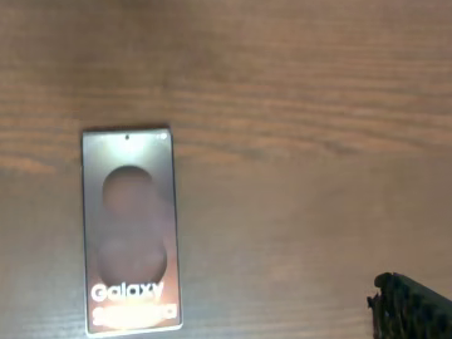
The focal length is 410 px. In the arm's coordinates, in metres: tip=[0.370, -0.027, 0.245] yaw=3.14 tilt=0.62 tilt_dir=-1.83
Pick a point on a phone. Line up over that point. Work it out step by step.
Phone: at (128, 168)
Spot straight below the gripper: (130, 234)
Offset right in the picture ≈ -0.003 m
Offset up in the picture ≈ 0.054 m
Picture right, in the arm's axes = (cos(yaw), sin(yaw)) = (cos(3.14), sin(3.14)) = (-1.000, 0.002)
Picture up, in the arm's axes = (-sin(yaw), cos(yaw)) = (-0.002, -1.000)
Move = offset right × picture right + offset up × picture up = -0.003 × (-1.000, 0.002) + 0.054 × (-0.002, -1.000) = (0.003, -0.054) m
New position = tip + move = (0.370, -0.027) + (0.003, -0.054) = (0.373, -0.081) m
Distance to move = √(0.003² + (-0.054)²) = 0.054 m
Lined up before moving (within 0.02 m)? 0.054 ≥ 0.02, so no
